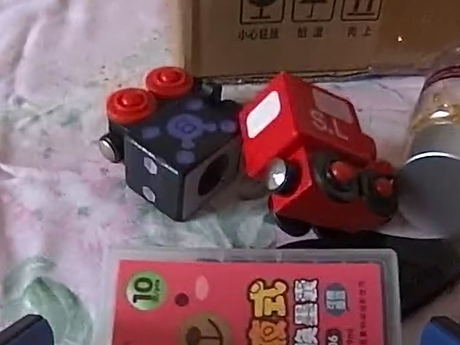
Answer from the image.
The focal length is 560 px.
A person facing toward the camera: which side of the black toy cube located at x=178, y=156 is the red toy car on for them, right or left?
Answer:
left
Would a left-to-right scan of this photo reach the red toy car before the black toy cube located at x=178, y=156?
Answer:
no
